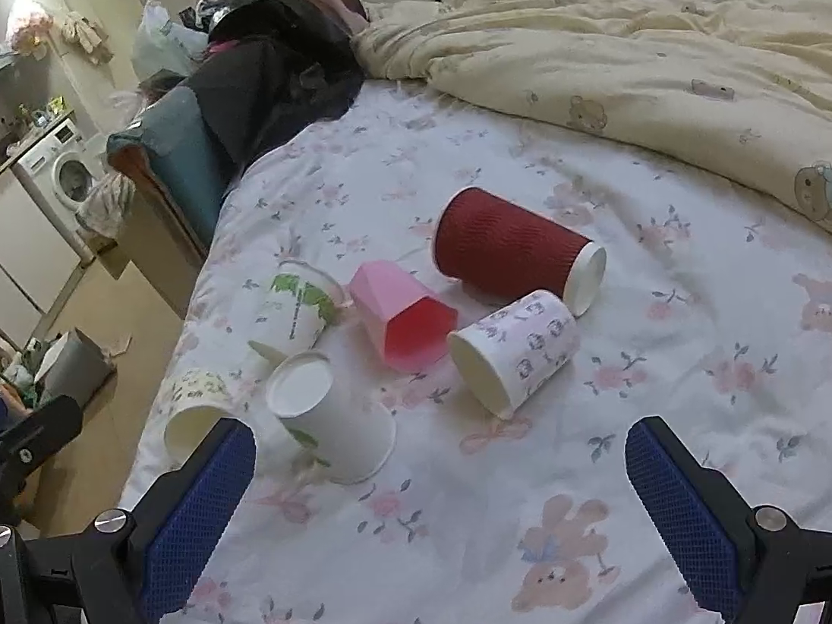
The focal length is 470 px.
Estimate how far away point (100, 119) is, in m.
2.250
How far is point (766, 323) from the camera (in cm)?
28.0
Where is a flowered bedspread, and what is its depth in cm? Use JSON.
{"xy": [490, 603], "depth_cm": 22.0}
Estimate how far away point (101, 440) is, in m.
1.110
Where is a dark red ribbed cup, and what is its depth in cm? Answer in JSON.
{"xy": [490, 243], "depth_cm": 36.1}
